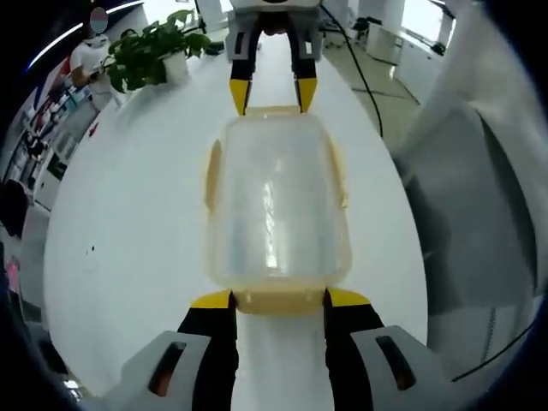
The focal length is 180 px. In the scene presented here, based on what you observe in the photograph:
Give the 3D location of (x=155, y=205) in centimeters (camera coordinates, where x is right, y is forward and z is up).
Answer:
(-20.3, 25.0, 0.1)

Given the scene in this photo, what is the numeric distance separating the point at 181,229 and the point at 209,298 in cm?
17.2

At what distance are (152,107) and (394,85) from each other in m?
2.889

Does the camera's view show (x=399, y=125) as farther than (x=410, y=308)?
Yes

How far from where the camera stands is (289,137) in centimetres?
22.9

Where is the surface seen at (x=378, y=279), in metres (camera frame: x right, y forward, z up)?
(0.126, 0.190, -0.092)

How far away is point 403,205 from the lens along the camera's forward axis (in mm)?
228

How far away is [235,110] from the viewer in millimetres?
331

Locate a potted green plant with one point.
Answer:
(154,51)

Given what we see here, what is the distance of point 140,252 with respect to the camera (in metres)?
0.218

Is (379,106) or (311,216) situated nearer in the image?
(311,216)

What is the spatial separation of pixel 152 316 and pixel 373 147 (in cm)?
44.4

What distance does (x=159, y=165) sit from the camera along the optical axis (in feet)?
0.936

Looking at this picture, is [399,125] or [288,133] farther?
[399,125]

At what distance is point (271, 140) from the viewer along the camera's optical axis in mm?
228

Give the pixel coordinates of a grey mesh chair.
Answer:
(462, 214)

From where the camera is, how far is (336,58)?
6.896 ft

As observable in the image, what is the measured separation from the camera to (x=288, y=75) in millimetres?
390

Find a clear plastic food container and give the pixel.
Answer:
(276, 205)

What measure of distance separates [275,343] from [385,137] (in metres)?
1.725

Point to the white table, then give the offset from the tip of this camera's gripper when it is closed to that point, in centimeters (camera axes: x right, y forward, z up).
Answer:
(128,214), offset (-26.9, 12.2, 3.6)
